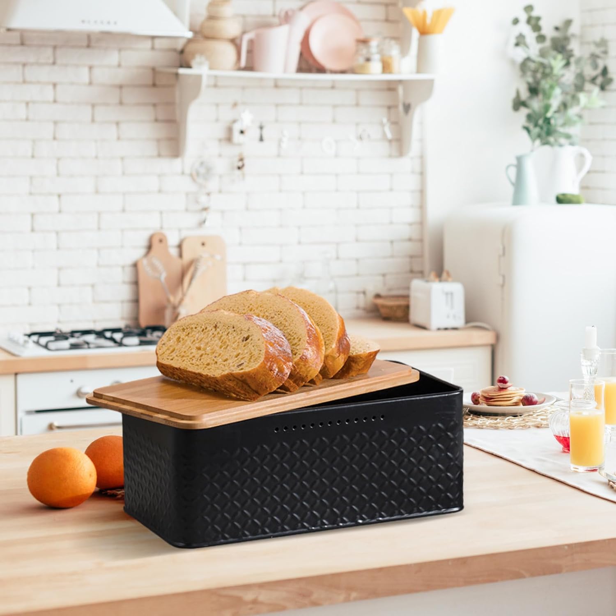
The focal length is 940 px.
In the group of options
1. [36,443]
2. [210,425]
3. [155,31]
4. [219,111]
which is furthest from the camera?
[219,111]

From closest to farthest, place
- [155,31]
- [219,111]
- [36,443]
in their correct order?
[36,443] < [155,31] < [219,111]

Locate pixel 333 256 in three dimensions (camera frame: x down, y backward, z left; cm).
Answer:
(-22, -409, -11)

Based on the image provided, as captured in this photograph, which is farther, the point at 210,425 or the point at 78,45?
the point at 78,45

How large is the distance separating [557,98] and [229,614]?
11.2 feet

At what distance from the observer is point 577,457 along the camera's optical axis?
1663mm

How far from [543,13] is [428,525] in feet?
11.0

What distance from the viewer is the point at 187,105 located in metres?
3.67

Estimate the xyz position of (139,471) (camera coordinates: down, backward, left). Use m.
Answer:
(0.25, -1.43, 0.26)

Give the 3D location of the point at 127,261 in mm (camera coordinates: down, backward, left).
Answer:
(-190, -3836, 739)

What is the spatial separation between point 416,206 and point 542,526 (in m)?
2.92

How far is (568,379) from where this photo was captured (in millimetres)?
3693

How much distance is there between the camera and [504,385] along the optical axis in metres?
2.15

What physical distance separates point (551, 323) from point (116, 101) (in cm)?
193

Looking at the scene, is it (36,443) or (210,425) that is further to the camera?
(36,443)

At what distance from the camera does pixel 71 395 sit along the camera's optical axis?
327 cm

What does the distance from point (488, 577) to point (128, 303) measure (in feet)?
9.18

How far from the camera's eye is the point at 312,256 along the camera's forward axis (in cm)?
406

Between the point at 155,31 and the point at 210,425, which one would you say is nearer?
the point at 210,425

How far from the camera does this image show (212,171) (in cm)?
388

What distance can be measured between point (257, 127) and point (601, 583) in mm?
2864

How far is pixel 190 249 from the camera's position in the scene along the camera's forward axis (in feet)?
12.7

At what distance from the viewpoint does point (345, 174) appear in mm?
4066
